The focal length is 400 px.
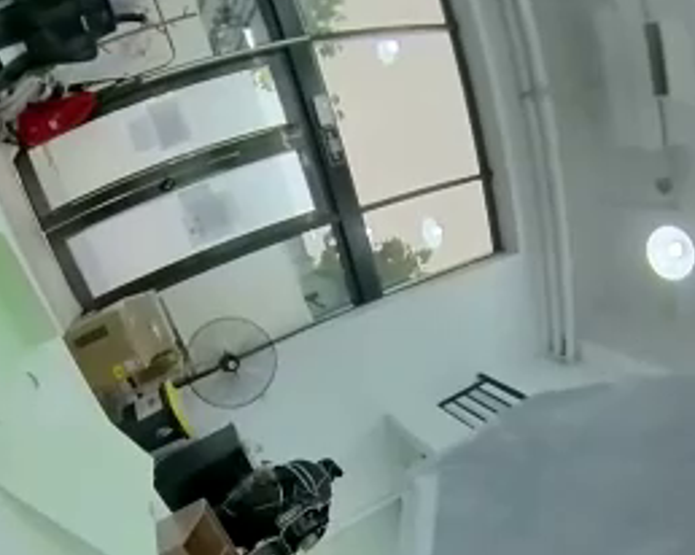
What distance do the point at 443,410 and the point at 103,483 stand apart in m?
4.011

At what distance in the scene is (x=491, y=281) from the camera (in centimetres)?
458.8

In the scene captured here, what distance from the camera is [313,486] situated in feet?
7.919

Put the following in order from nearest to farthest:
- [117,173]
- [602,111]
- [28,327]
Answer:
[28,327] < [117,173] < [602,111]

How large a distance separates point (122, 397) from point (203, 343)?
81.4 centimetres

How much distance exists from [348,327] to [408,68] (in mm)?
2703

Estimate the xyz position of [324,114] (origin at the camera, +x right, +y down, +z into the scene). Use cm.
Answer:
(-20.3, -149.8, 386.1)

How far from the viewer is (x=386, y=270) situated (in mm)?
4376

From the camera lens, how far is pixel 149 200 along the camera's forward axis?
3.399 metres

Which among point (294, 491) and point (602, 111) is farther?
point (602, 111)

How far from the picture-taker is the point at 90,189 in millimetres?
3192

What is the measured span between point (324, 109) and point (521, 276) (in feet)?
9.194

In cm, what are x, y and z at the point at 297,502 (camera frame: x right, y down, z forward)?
(-32.7, 140.9, 229.6)

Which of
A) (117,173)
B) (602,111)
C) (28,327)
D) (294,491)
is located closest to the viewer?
(28,327)

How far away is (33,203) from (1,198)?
2.071 ft

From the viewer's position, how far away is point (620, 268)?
451.1cm

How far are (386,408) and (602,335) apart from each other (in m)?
2.895

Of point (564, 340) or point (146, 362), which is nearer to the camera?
point (146, 362)

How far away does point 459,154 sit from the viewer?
4595 millimetres

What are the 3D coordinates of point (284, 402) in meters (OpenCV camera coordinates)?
(-0.621, 1.186, 3.781)

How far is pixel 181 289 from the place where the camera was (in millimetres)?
3559

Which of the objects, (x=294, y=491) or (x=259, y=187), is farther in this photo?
(x=259, y=187)

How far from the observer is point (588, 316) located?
4.802 meters
